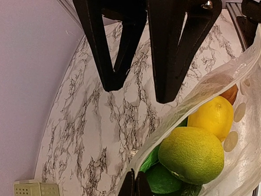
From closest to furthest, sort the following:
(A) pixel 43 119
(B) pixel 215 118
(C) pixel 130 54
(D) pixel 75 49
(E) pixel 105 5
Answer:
(E) pixel 105 5
(C) pixel 130 54
(B) pixel 215 118
(A) pixel 43 119
(D) pixel 75 49

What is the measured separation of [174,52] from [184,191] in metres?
0.15

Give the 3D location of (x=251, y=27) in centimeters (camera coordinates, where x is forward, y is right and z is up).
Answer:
(30.1, 35.4, 21.2)

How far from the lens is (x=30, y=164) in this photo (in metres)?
0.47

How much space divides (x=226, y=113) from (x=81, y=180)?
0.41 metres

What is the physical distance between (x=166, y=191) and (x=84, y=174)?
1.029ft

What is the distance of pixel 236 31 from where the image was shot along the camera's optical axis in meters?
0.38

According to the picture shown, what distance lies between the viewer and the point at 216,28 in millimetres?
413

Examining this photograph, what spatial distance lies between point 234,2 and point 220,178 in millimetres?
660

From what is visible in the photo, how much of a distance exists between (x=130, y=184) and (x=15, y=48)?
61.7 centimetres

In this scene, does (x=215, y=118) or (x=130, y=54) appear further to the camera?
(x=215, y=118)

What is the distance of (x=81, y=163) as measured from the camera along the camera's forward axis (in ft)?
1.31

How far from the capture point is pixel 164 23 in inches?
2.24

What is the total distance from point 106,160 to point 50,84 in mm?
429

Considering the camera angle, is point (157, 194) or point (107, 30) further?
point (107, 30)

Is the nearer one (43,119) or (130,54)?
(130,54)

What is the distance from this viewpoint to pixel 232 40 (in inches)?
14.50

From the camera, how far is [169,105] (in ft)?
1.21

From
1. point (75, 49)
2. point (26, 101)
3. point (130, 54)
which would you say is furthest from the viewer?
point (75, 49)

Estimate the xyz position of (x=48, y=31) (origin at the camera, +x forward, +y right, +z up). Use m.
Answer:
(0.560, -0.376, 0.306)

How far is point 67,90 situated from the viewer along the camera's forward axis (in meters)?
0.57

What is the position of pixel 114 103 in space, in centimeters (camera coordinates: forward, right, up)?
(44.4, -4.7, -1.6)

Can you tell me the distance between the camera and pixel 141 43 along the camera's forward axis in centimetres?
51.6
